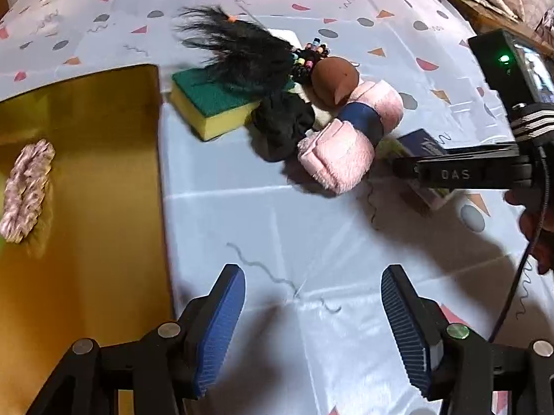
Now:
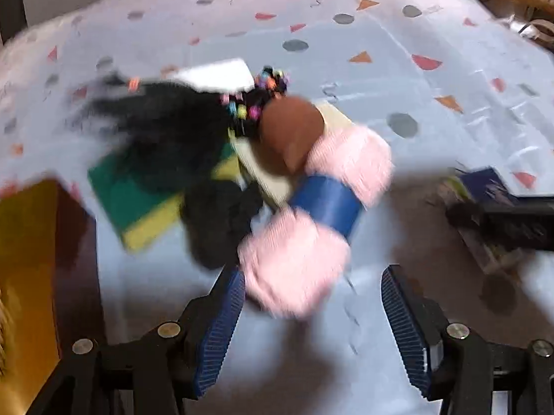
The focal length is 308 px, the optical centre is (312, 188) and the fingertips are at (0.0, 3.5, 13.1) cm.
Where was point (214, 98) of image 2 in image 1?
[287, 45]
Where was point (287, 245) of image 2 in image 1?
[338, 138]
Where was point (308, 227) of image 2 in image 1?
[352, 132]
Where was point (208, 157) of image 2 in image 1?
[280, 82]
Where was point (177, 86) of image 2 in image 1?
[258, 28]
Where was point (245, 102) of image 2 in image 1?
[303, 56]
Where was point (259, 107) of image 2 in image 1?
[312, 62]
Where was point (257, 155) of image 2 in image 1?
[308, 94]
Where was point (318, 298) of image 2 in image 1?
[353, 179]
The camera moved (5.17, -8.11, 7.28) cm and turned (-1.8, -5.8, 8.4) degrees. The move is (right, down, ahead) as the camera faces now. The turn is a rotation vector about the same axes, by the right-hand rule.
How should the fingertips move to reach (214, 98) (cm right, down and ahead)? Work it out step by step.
Match in image 1: (287, 45)
Lens distortion: noticeable, but triangulation still works here
Corrected for the turn = (287, 45) rotated by (1.8, 5.8, -8.4) degrees = (296, 37)
Shift in x = 296 - 214 = 82 px
Pixels from centre = 296 - 312 = -16 px
Depth = (focal length * move right - pixels from centre * move ahead) / shift = (308 * 5.17 - (-16) * 7.28) / 82 = (1592.36 - (-116.48)) / 82 = 1708.84 / 82 = 20.8 cm
Right of the camera: about -7.1 cm
Down from the camera: about -6.5 cm
From the fingertips = (right, down, depth) - fingertips = (-7.1, -6.5, 20.8) - (0.0, 3.5, 13.1) = (-7.1, -10.0, 7.7) cm
Between the fingers? no
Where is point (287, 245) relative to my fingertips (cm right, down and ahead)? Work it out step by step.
Match in image 1: (338, 138)
Lens distortion: small
Corrected for the turn = (338, 138) rotated by (1.8, 5.8, -8.4) degrees = (361, 122)
Shift in y = 122 - 245 = -123 px
Pixels from centre = 122 - 188 = -66 px
Depth = (focal length * move down - pixels from centre * move ahead) / shift = (308 * (-8.11) - (-66) * 7.28) / (-123) = (-2497.88 - (-480.48)) / (-123) = -2017.4 / (-123) = 16.4 cm
Right of the camera = (x - centre x) * depth / focal length = (287 - 312) * 16.4 / 308 = -1.3 cm
Down from the camera = (y - centre y) * depth / focal length = (245 - 188) * 16.4 / 308 = 3.0 cm
From the fingertips = (right, down, depth) - fingertips = (-1.3, 3.0, 16.4) - (0.0, 3.5, 13.1) = (-1.3, -0.5, 3.3) cm
Between the fingers? no
